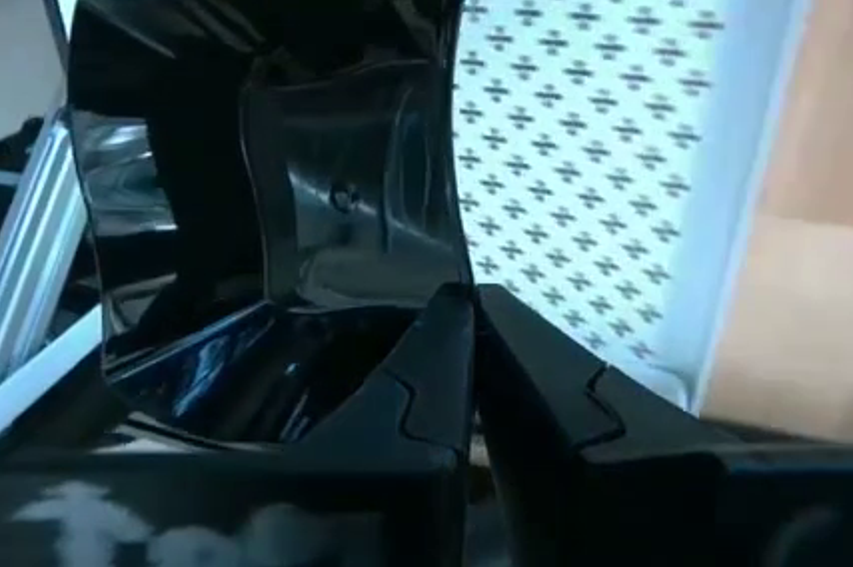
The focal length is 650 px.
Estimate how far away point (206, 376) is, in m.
0.138
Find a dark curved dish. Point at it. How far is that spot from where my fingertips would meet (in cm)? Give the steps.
Where the fingertips would meet: pixel (489, 317), depth ≈ 10.9 cm
Dark curved dish: pixel (260, 74), depth ≈ 13.7 cm
Ahead = object depth - fingertip depth = 13.7 - 10.9 = 2.8 cm
Right of the fingertips ≈ -4.5 cm
Down from the fingertips ≈ -4.6 cm
Distance = √(ahead² + right² + down²) = √(2.8² + (-4.5)² + (-4.6)²) = 7.0 cm
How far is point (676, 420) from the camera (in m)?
0.064
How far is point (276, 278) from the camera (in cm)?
14.6
